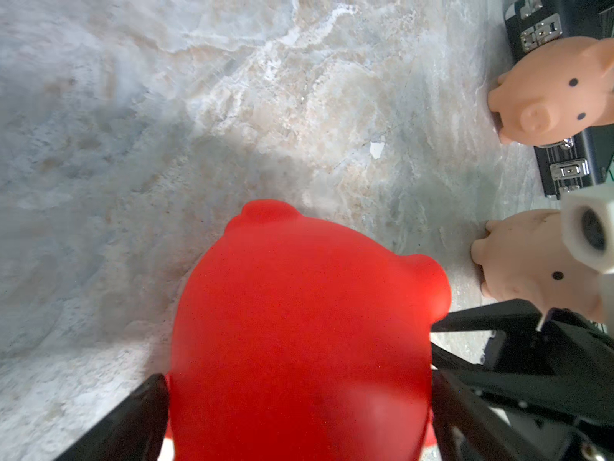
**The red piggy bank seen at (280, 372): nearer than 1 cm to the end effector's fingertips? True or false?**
False.

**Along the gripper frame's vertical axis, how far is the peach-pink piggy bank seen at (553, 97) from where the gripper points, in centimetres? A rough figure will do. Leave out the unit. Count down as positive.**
-9

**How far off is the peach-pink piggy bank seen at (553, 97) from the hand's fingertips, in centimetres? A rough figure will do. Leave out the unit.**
39

